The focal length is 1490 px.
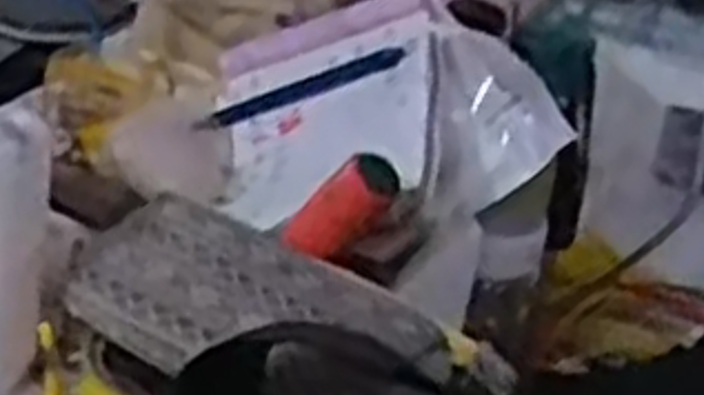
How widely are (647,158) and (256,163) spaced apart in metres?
0.352

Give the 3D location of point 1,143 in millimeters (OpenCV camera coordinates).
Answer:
(-146, -23, 613)

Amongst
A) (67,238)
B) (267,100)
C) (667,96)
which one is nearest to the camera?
(67,238)

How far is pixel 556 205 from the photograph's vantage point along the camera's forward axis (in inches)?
32.62

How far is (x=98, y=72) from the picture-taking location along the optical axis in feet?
2.830

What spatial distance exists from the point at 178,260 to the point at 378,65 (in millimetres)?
180

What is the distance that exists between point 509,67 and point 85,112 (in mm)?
235

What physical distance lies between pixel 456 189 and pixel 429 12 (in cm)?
9.2

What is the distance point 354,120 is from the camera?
789 mm

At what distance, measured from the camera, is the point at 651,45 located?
1067mm

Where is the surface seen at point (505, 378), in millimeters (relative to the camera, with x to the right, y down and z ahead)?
(65, 77, 644)

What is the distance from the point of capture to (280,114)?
0.815 metres

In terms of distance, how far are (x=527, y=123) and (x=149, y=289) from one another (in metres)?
0.219

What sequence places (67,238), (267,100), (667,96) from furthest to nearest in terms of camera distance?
(667,96)
(267,100)
(67,238)

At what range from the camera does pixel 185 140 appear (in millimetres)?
821

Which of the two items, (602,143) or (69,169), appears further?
(602,143)

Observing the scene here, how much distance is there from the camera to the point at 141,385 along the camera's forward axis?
645 millimetres

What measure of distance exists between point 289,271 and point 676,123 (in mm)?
457

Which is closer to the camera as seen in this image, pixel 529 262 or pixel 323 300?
pixel 323 300

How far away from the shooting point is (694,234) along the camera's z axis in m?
1.038

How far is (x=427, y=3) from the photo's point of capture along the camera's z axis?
2.549 ft

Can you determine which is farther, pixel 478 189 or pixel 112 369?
pixel 478 189

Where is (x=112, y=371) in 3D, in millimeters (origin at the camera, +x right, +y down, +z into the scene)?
(-106, 77, 651)
